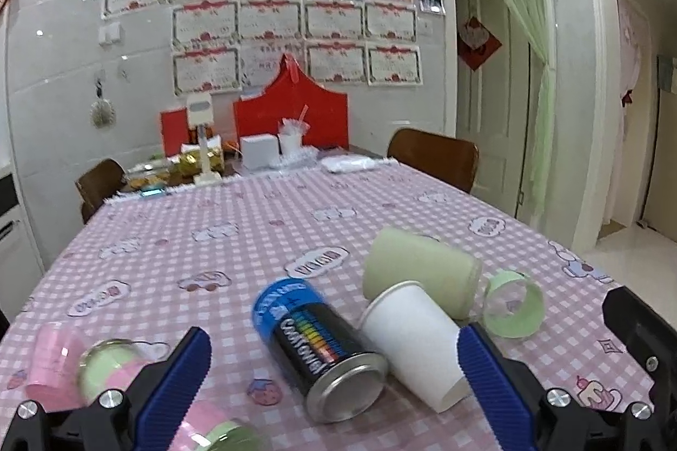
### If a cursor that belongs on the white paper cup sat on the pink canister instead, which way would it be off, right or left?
left

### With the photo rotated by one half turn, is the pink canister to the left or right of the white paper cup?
right

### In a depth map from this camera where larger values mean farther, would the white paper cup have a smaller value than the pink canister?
no

